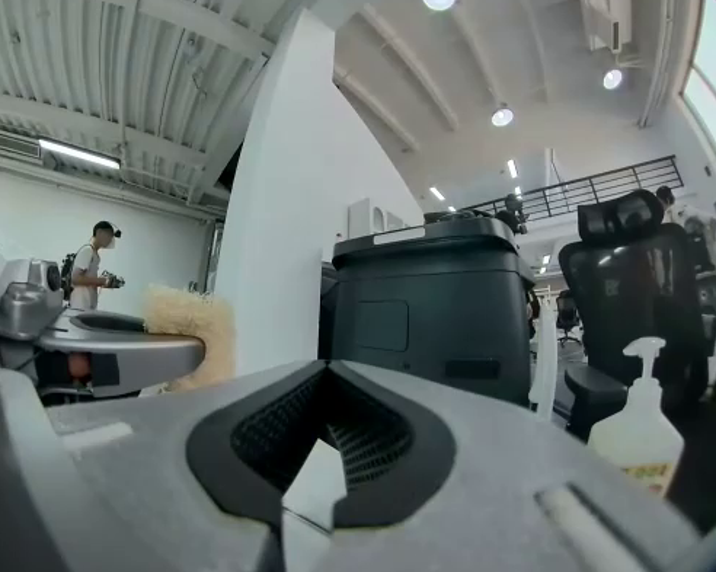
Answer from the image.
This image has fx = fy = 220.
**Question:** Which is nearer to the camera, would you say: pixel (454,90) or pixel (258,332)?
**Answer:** Pixel (258,332)

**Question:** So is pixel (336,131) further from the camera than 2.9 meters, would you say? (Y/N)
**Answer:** N

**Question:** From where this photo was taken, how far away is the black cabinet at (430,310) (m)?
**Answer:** 0.52 meters

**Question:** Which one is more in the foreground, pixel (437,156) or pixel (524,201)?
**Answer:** Pixel (524,201)

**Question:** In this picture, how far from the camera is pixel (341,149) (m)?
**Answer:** 2.12 meters

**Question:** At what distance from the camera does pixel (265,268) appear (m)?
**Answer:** 0.48 meters

